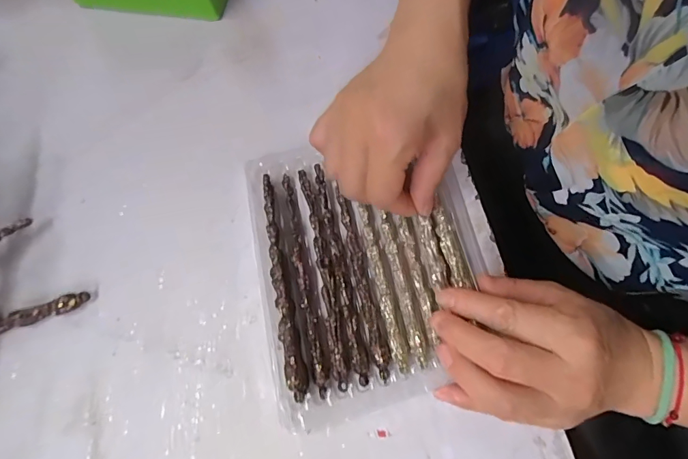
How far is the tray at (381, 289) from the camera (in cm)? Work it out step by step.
Edges: (306, 149), (306, 432)
Real size ≈ 19.8 cm
Size in the image = 432 - 149 = 283 px
Focal length ≈ 430 px
Distance = focal length * real size / size in the image = 430 * 19.8 / 283 = 30.1 cm
